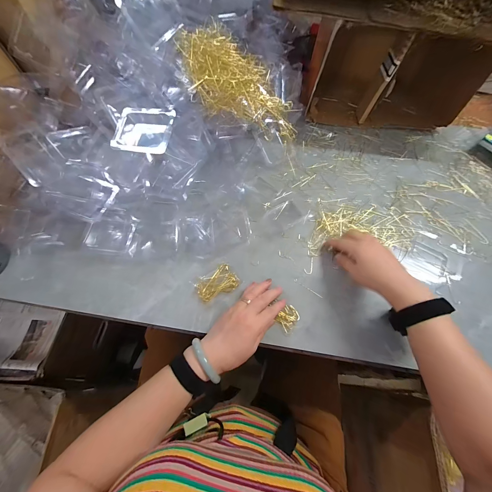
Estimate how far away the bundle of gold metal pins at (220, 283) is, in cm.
40.6
